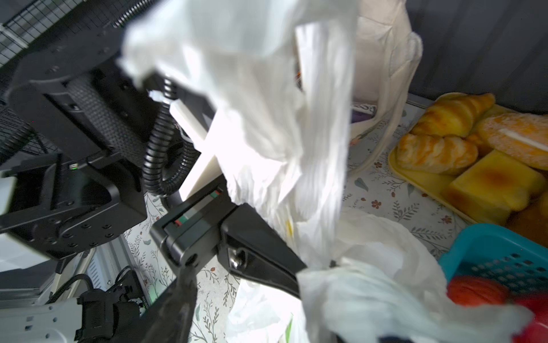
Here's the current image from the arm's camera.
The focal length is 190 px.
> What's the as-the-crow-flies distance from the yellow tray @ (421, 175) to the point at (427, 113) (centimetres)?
11.7 centimetres
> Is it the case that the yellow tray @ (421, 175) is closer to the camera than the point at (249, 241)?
No
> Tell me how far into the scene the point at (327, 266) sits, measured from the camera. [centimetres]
10.0 centimetres
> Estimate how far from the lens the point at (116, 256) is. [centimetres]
52.3 centimetres
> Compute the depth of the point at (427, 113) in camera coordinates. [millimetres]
380 millimetres
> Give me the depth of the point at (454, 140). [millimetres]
337 millimetres
